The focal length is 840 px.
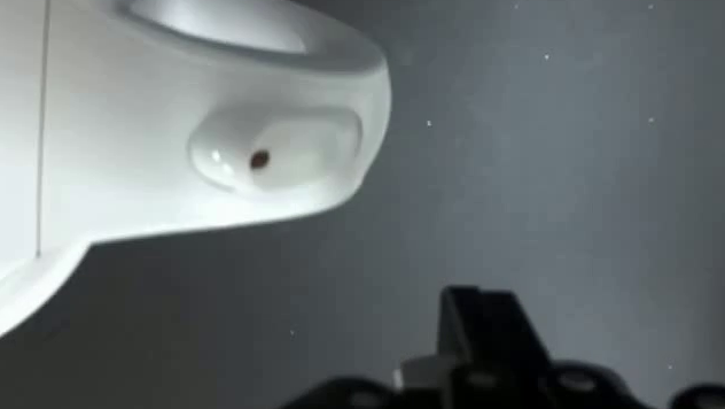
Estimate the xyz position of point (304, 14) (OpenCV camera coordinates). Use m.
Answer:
(-0.017, -0.055, 0.247)

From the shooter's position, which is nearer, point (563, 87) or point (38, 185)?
point (38, 185)

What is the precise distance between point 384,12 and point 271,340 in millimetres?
154

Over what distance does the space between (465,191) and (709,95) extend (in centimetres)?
10.8

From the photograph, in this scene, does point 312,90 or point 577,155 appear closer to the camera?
point 312,90

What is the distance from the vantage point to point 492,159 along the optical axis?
357 millimetres

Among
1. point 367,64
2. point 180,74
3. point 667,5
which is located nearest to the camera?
point 180,74

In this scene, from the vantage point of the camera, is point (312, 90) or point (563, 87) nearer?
point (312, 90)

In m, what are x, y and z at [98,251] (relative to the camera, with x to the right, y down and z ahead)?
(-0.112, 0.020, 0.352)

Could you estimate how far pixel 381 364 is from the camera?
0.393 m

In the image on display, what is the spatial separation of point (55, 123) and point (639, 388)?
1.143 ft

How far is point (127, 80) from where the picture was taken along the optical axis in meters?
0.150

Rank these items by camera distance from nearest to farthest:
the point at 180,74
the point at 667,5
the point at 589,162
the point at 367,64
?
the point at 180,74, the point at 367,64, the point at 667,5, the point at 589,162

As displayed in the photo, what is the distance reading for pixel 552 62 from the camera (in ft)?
1.130

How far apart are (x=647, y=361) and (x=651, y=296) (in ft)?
0.121

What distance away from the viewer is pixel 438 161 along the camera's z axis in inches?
13.96

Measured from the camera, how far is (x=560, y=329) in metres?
0.398

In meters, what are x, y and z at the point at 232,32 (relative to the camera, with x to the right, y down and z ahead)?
(-0.040, -0.052, 0.257)

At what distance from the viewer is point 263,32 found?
0.247 metres

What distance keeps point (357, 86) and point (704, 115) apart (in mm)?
239

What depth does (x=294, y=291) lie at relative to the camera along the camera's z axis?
0.370 m

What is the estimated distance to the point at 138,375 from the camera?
37.8 centimetres

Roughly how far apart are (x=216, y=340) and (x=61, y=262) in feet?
0.725
